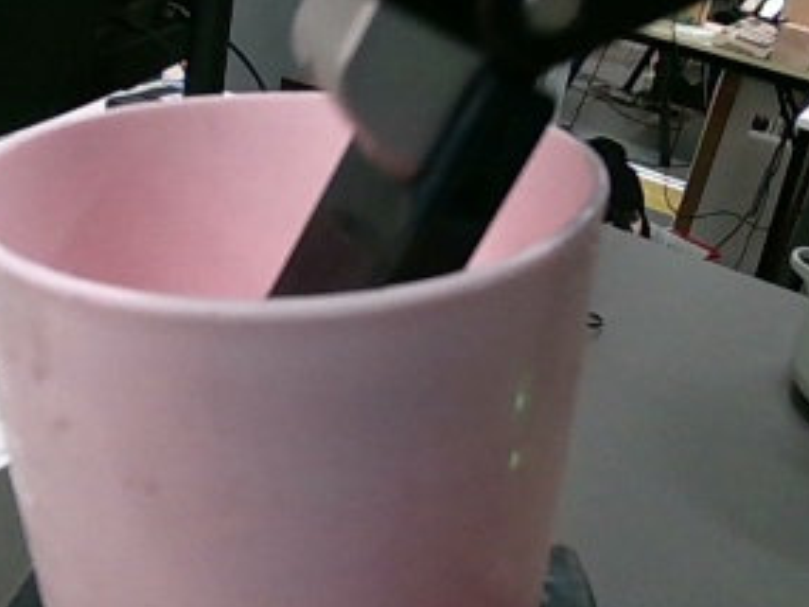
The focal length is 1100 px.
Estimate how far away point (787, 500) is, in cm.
89.4
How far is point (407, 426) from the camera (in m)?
0.093
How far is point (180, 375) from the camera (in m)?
0.089
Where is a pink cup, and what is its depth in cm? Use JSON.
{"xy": [288, 503], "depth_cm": 9.5}
